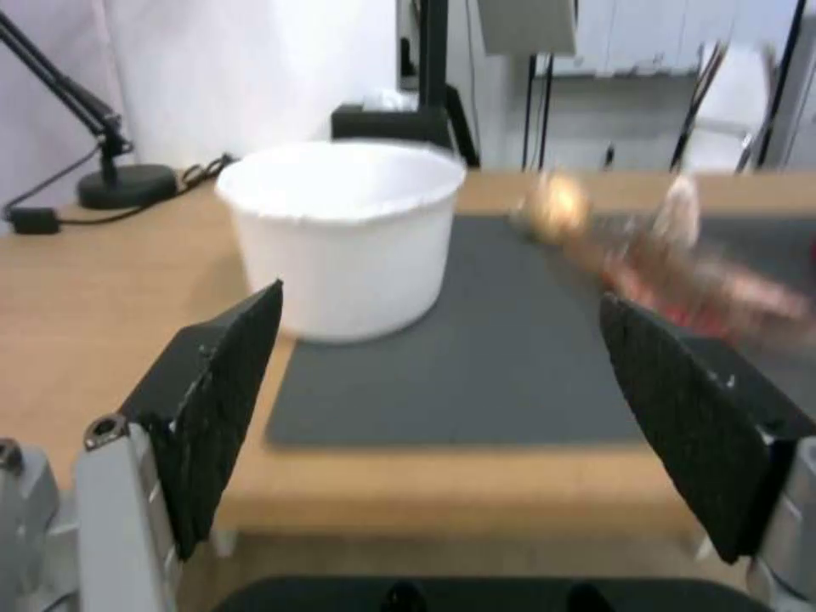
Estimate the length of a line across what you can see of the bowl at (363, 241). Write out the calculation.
True size ~ 18.3 cm
Edges: (238, 241), (449, 241)
Size in the image = 449 - 238 = 211 px
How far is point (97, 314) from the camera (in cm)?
40.5
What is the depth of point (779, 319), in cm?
35.9
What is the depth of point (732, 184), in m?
0.770
